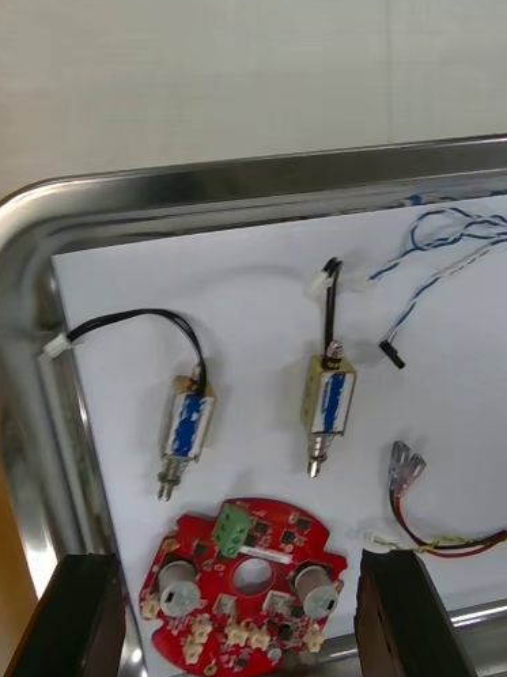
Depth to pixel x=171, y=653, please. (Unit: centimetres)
The camera is 24.2 cm from pixel x=171, y=653.

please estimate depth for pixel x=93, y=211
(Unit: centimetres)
Somewhere near 15.7 cm.

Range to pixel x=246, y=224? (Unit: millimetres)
Maybe 196 mm.

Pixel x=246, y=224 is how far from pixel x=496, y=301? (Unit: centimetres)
11.2 cm

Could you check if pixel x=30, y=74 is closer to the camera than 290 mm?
yes

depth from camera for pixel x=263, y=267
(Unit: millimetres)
Close to 202 mm.

